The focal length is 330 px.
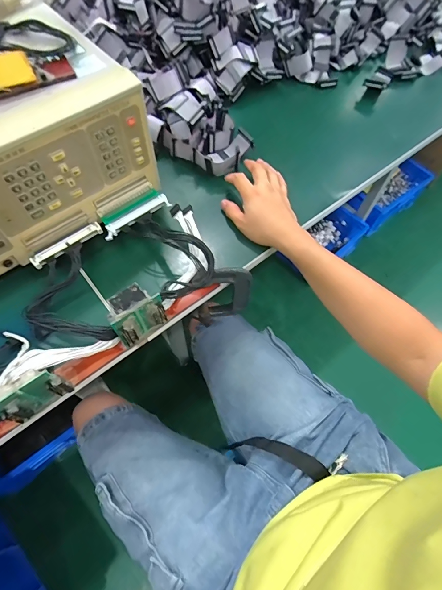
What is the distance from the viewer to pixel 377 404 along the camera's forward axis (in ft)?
3.90

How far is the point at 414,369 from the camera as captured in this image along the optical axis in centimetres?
41.1

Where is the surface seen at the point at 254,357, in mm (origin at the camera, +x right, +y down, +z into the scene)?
(59, 111, 583)

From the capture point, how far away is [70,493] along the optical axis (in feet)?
3.43

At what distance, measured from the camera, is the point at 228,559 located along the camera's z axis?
0.41 meters

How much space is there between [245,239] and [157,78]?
33.9 centimetres

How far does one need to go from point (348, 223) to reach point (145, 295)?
1185 millimetres

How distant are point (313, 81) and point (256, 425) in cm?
71.8

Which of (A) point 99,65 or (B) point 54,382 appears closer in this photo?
(B) point 54,382

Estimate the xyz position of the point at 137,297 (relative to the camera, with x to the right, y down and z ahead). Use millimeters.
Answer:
(-95, 2, 377)

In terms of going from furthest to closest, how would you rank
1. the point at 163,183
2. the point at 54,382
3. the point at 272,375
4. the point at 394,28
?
the point at 394,28
the point at 163,183
the point at 272,375
the point at 54,382

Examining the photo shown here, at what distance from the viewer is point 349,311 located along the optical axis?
46.3 cm

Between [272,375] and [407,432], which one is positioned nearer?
[272,375]

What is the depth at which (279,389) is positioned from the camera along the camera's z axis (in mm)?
550

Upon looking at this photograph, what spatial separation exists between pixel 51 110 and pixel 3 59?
77 millimetres

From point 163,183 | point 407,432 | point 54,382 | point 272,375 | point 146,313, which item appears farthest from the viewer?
point 407,432

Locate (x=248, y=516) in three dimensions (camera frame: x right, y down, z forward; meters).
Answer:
(0.037, 0.297, 0.444)

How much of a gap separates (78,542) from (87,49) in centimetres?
123.0

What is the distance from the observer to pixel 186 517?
1.460 feet

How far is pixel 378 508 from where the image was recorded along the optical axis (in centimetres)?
30.0

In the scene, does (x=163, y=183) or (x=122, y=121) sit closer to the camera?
(x=122, y=121)

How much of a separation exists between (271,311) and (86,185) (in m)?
0.97

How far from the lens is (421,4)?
0.82 metres
